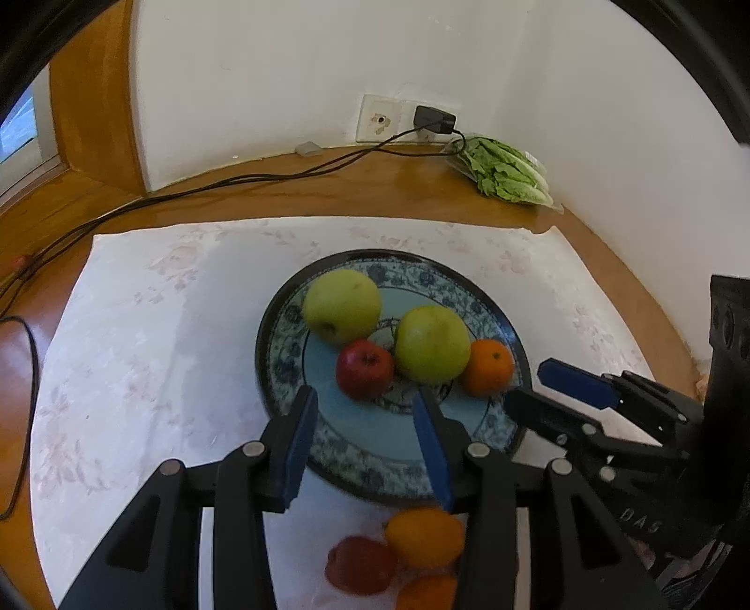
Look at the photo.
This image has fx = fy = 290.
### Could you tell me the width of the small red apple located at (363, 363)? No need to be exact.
3cm.

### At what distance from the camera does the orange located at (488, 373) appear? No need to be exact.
16cm.

